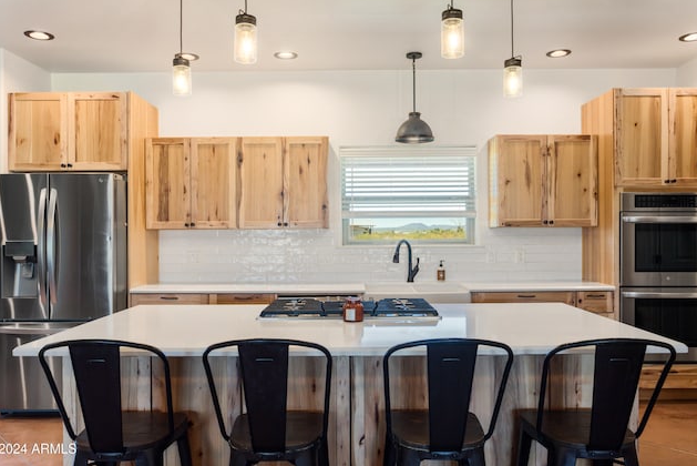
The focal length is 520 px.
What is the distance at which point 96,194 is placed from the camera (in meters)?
3.82

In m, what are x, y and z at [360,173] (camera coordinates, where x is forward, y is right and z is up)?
(4.70, 0.11, 0.53)

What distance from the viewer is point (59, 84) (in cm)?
462

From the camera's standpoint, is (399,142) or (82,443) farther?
(399,142)

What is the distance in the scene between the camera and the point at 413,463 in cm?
180

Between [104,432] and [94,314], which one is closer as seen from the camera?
[104,432]

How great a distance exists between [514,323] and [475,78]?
9.50 ft

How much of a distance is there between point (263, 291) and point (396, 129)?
1840 mm

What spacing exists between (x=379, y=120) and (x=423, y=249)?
1203 millimetres

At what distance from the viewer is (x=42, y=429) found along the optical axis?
3.55 meters

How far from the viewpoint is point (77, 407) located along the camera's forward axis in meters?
2.18

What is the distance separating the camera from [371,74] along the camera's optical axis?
182 inches

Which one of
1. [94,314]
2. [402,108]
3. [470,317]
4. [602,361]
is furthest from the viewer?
[402,108]

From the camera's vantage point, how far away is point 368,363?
215 centimetres

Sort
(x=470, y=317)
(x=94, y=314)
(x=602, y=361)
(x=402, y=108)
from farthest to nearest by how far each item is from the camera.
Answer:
(x=402, y=108), (x=94, y=314), (x=470, y=317), (x=602, y=361)

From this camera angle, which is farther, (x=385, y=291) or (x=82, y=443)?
(x=385, y=291)

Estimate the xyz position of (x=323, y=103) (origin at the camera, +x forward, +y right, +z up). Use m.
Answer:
(4.63, -0.22, 1.14)

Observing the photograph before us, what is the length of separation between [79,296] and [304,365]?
2.40 meters

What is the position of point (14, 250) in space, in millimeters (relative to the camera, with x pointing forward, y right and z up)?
(3743, -2379, -123)

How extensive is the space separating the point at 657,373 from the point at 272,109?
3.77m

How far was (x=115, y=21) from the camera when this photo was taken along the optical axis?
3492 mm

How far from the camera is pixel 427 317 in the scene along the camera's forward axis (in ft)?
8.12

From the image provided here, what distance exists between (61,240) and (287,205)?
167 centimetres
